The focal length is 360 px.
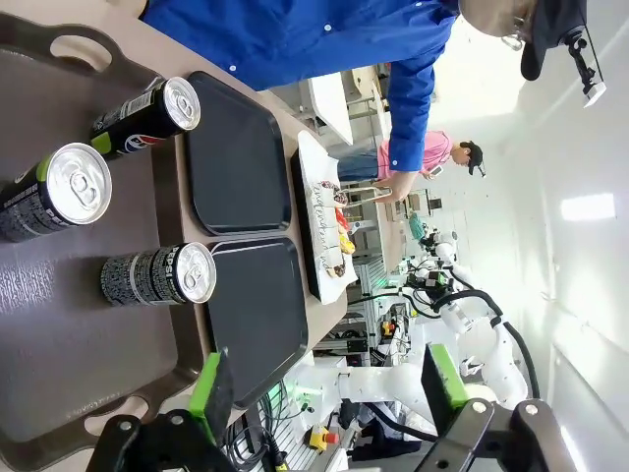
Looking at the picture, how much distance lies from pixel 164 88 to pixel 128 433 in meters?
0.27

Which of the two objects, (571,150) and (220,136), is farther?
(571,150)

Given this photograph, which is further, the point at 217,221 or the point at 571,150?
the point at 571,150

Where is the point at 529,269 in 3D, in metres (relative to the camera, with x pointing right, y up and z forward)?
(2.697, -0.361, 3.914)

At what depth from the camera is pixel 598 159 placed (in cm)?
215.9

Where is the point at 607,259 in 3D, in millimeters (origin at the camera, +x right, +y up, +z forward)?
(2323, -142, 2137)

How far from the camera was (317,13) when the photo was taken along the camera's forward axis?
1.868ft

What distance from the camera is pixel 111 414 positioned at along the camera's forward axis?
0.29m

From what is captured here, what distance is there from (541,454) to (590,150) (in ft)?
10.62

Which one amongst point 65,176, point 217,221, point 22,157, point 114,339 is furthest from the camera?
point 217,221

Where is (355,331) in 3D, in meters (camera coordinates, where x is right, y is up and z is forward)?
(0.330, -0.733, 2.810)

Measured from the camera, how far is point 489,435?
0.08 m

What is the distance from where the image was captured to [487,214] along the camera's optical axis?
4.19m

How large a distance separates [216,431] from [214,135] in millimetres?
524

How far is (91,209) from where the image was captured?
0.646 ft

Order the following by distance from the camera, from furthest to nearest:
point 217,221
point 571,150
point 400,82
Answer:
point 571,150 → point 400,82 → point 217,221

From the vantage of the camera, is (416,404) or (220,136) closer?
(220,136)

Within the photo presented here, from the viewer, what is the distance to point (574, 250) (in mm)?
2726

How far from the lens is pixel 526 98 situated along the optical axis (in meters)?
3.40

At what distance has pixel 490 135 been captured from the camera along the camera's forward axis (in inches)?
161.63

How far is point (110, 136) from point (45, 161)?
0.462 feet

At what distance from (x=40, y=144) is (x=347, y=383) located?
1.04 metres

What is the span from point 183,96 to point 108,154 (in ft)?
0.36
